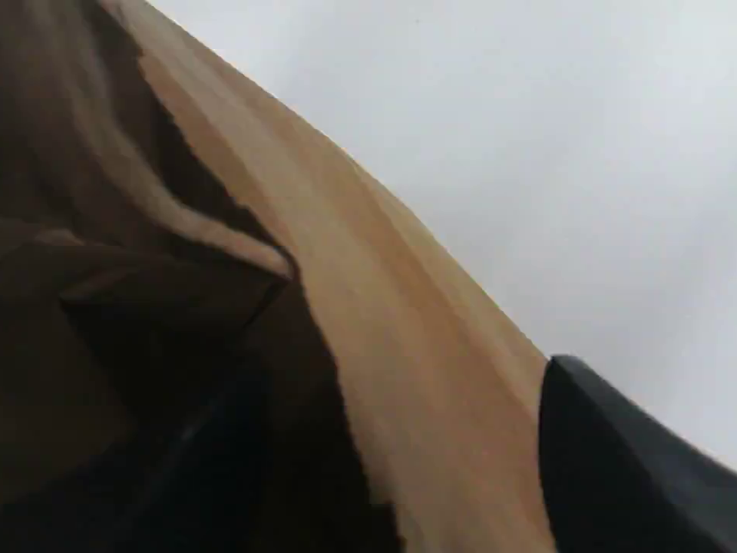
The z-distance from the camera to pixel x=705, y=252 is 34 centimetres.
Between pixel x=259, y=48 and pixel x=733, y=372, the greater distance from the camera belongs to pixel x=259, y=48.
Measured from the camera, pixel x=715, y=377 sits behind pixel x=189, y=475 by 25 centimetres.
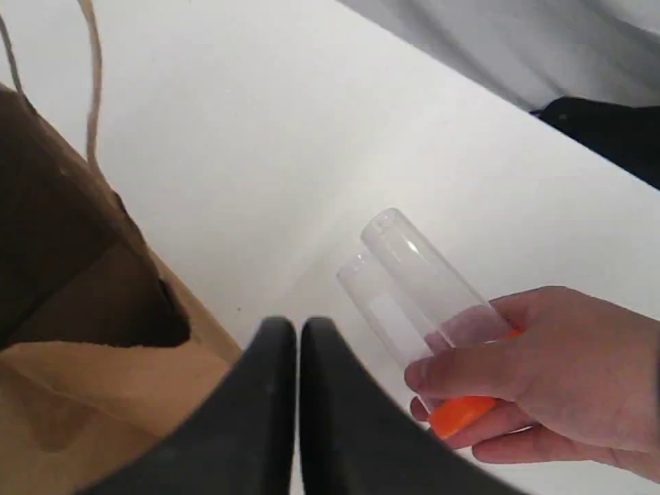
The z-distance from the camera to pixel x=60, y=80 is 57 centimetres.
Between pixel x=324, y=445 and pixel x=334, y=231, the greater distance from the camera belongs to pixel x=334, y=231.
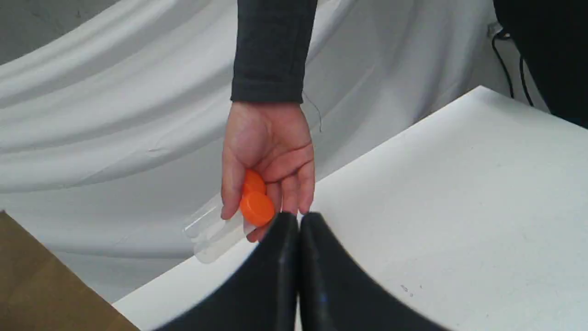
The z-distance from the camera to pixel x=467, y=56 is 127 centimetres.
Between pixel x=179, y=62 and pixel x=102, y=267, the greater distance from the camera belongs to pixel x=102, y=267.
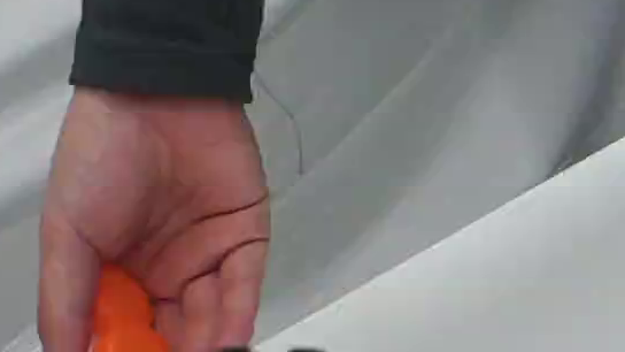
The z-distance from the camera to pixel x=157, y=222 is 37 centimetres.
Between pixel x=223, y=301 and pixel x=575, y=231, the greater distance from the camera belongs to pixel x=575, y=231.
